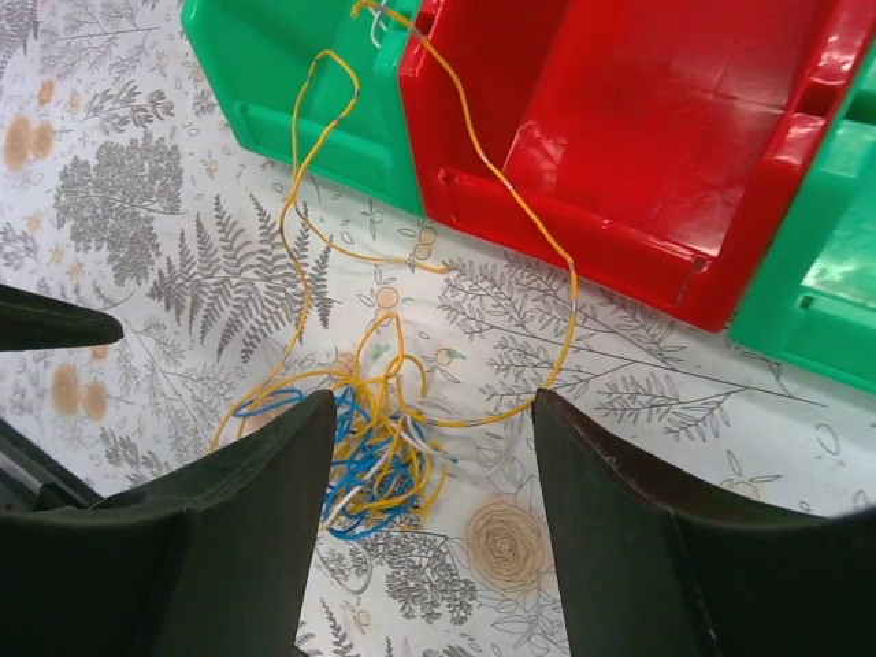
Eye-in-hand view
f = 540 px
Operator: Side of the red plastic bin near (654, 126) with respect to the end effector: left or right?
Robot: right
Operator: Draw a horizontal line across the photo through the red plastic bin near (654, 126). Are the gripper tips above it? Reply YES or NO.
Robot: NO
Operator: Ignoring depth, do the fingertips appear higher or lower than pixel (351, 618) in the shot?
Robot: higher
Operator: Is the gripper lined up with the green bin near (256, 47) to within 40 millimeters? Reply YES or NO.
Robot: NO
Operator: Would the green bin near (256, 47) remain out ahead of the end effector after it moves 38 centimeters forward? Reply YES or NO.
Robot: NO
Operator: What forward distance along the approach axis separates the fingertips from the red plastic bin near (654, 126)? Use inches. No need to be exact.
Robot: 5 inches
